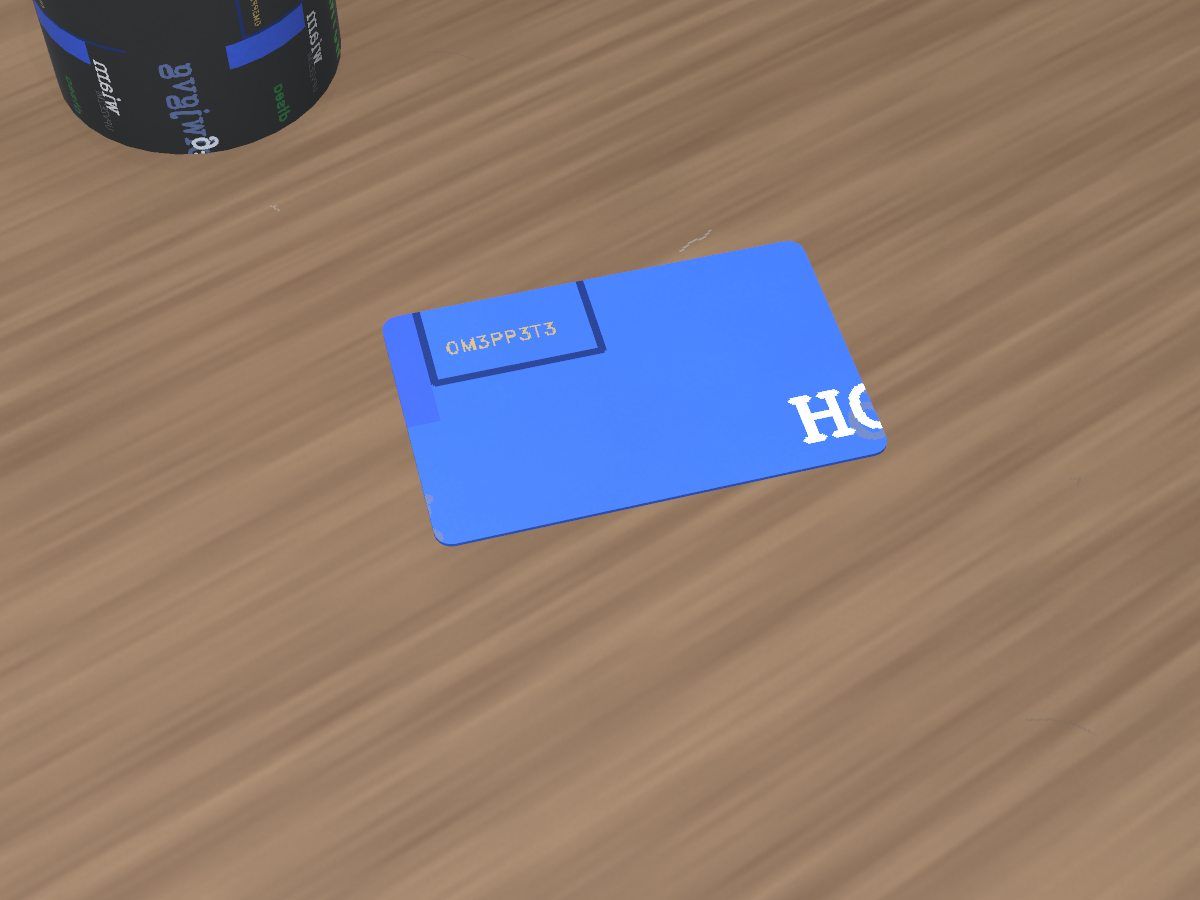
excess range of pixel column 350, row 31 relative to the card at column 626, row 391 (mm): 58
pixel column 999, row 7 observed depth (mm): 410
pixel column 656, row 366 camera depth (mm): 348
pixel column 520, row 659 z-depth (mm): 312
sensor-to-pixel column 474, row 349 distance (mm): 350
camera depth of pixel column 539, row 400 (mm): 343
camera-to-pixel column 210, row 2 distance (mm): 342
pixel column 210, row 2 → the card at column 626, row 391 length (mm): 107
